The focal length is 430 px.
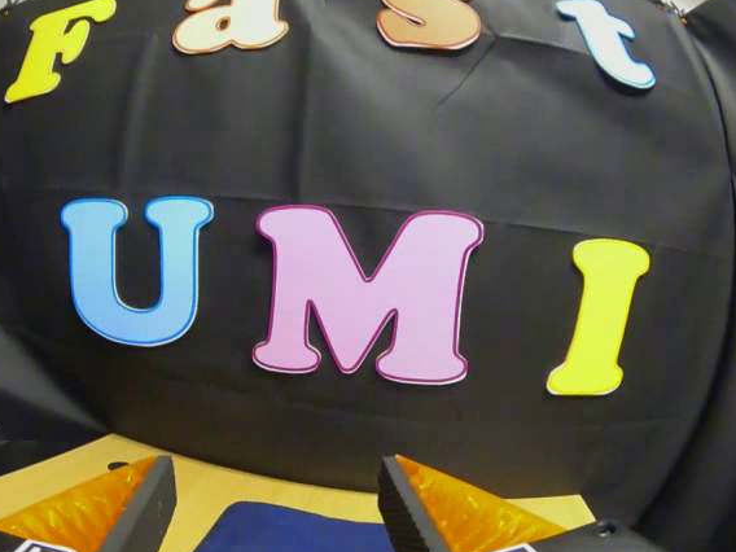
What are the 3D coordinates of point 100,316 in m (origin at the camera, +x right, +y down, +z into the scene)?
(-0.497, 0.090, 0.658)

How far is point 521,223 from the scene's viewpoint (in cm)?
61.7

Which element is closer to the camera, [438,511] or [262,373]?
[438,511]

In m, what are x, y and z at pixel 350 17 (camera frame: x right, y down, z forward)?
(-0.002, -0.541, 0.636)

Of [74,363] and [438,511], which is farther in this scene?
[74,363]

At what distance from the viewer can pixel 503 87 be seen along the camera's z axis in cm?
61.6

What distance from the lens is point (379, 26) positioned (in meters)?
0.645

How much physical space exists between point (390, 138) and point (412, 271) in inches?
9.41

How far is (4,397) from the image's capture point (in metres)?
0.686

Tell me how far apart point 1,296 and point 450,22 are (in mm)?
1182

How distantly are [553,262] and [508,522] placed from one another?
59.6 centimetres

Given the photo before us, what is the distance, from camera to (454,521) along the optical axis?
0.309 ft

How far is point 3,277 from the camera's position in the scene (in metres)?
0.688

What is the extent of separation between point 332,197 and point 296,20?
0.420m

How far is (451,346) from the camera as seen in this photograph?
63.3 centimetres

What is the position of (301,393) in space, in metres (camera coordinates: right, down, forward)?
(-0.106, 0.224, 0.667)

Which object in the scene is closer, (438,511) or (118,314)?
(438,511)

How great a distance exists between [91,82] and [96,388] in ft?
2.502

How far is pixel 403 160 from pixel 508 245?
219 mm

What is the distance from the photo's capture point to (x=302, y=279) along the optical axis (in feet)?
2.100

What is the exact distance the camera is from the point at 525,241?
61.9cm
